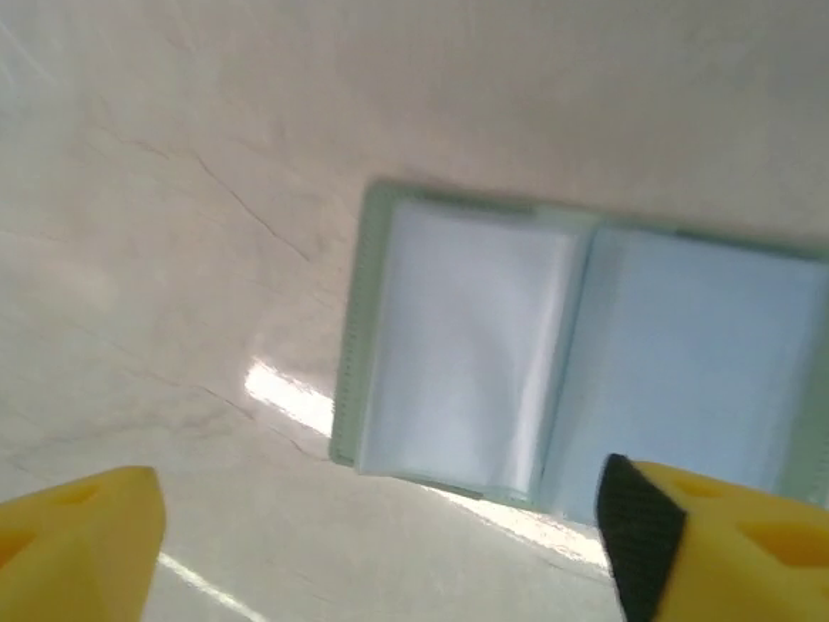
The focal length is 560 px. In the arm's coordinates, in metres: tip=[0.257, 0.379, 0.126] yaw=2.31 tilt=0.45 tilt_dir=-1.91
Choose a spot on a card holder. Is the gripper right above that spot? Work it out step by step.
Card holder: pixel (566, 352)
Where the gripper would land: (448, 362)
Gap right in the picture: about 0.039 m
Gap up in the picture: about 0.003 m
Picture right, in the arm's axes = (cos(yaw), sin(yaw)) = (cos(2.31), sin(2.31)) = (-0.674, 0.739)
Picture up, in the arm's axes = (-sin(yaw), cos(yaw)) = (-0.739, -0.674)
Move = gap right * picture right + gap up * picture up = 0.039 * (-0.674, 0.739) + 0.003 * (-0.739, -0.674) = (-0.029, 0.027) m
New position = tip + move = (0.257, 0.379) + (-0.029, 0.027) = (0.228, 0.406) m
Length of the move = sqrt((-0.029)^2 + 0.027^2) = 0.040 m
Lined up (within 0.02 m)? 0.040 >= 0.02, so no
